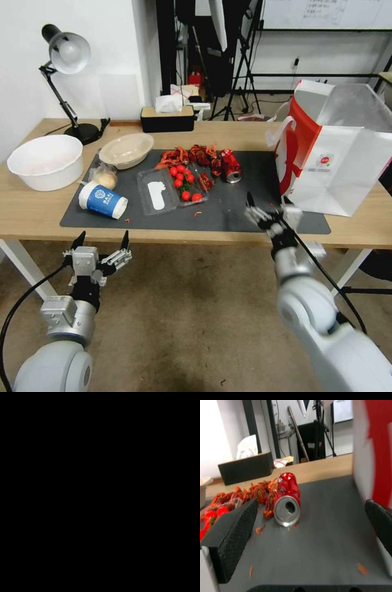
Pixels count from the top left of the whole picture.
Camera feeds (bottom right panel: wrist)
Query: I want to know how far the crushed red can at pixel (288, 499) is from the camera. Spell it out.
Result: Two hundred fifty-eight millimetres
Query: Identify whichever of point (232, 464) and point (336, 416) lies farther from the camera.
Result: Point (336, 416)
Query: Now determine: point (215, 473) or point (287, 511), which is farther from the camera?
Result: Point (215, 473)
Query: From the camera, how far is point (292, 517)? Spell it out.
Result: Two hundred seventy-four millimetres
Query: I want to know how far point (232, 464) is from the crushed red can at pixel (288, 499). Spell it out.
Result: Four hundred forty-three millimetres
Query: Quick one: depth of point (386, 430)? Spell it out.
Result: One hundred thirty-seven millimetres
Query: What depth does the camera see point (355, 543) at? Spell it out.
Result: Two hundred one millimetres
